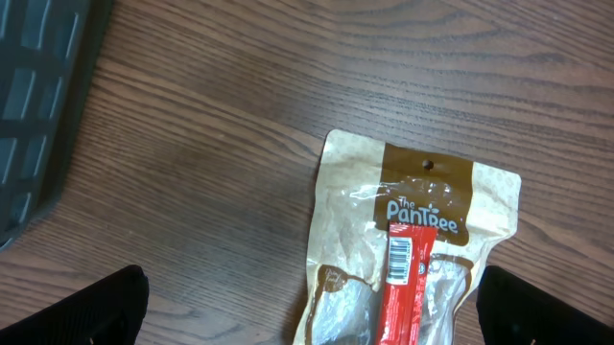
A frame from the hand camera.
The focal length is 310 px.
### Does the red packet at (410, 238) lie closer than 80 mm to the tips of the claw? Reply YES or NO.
NO

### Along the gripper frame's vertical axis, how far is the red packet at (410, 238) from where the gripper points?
down: 62 mm

